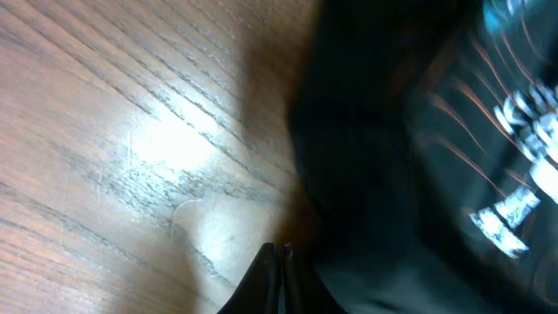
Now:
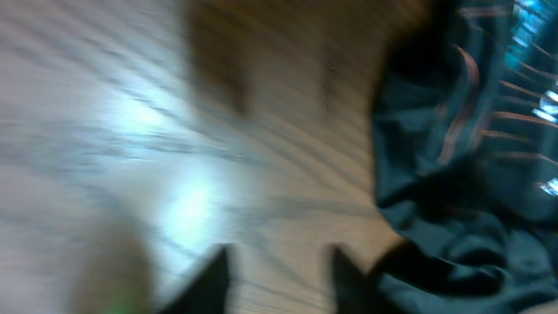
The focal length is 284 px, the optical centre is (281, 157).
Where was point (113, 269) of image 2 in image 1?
[167, 295]
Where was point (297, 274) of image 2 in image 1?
out of view
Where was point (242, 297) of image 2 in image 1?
out of view
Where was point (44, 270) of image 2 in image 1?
[109, 287]
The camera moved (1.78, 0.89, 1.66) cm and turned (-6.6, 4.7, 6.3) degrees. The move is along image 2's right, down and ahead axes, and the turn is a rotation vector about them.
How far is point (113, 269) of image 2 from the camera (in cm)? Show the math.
Same point in image 1: (167, 295)
Lens distortion: small
Without the rotation = (167, 295) rotated by (6.6, -4.7, -6.3) degrees = (160, 273)
Parallax in x = 160 − 113 = 47 px
Pixels from centre = 160 − 281 = -121 px
Depth = (focal length × move right − pixels from centre × move ahead) ÷ parallax = (284 × 1.78 − (-121) × 1.66) ÷ 47 = (505.52 − (-200.86)) ÷ 47 = 706.38 ÷ 47 = 15.0 cm
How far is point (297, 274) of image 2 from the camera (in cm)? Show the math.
Same point in image 1: out of view, so can't triangulate
Depth ≈ 18.0 cm
